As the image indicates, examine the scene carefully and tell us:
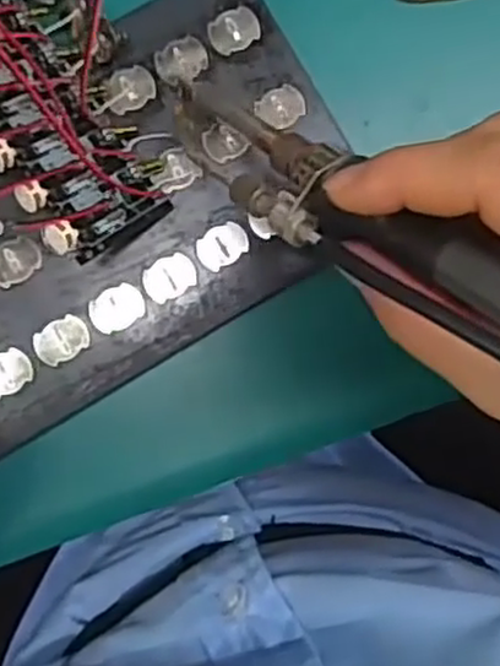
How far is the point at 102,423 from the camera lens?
0.333 meters

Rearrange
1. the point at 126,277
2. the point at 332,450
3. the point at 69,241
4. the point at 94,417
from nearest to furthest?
the point at 69,241 < the point at 126,277 < the point at 94,417 < the point at 332,450

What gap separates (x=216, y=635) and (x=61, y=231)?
145 mm

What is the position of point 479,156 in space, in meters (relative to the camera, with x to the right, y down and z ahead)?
(0.053, -0.041, 0.191)

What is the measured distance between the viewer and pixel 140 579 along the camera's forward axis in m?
0.399

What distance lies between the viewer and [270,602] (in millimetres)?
301

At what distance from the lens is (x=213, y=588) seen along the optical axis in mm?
322

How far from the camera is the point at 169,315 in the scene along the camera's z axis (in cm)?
30.2

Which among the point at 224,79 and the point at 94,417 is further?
the point at 94,417

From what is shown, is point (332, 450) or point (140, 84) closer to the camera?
point (140, 84)

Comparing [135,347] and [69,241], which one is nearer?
[69,241]

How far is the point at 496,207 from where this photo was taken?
0.628ft

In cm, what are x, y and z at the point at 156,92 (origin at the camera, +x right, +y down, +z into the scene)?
(-3.3, -8.4, 29.9)

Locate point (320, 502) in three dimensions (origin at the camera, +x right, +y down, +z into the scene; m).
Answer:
(0.034, 0.079, 0.411)

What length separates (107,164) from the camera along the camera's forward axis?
0.940ft

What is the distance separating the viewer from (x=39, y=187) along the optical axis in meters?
0.272

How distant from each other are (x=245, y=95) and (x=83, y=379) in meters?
0.113

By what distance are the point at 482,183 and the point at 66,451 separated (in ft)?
0.652

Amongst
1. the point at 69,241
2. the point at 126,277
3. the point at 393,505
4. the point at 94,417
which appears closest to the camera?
the point at 69,241

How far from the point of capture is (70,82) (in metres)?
0.289

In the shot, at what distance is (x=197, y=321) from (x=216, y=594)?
9.8 centimetres

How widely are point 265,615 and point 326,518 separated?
11.1 cm

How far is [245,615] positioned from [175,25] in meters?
0.205
